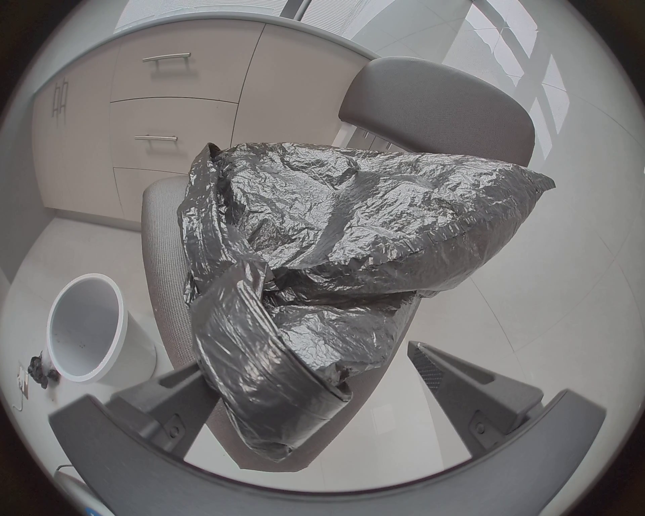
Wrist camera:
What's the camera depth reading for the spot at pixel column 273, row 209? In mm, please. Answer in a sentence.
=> The spot at pixel column 273, row 209 sits about 145 millimetres away.
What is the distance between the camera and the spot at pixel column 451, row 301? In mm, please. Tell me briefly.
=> Close to 584 millimetres.
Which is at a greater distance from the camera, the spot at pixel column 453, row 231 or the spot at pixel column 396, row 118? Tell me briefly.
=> The spot at pixel column 396, row 118, by depth.
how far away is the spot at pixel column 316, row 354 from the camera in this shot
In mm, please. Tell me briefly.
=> 67 millimetres or so.
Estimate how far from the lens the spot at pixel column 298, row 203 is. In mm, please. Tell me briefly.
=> 161 millimetres, roughly.
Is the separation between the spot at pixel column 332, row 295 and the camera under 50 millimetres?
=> nope
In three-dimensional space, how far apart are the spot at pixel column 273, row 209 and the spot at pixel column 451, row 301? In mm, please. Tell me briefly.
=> approx 738 millimetres
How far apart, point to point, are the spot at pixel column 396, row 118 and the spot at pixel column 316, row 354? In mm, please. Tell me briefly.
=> Roughly 391 millimetres in a straight line.
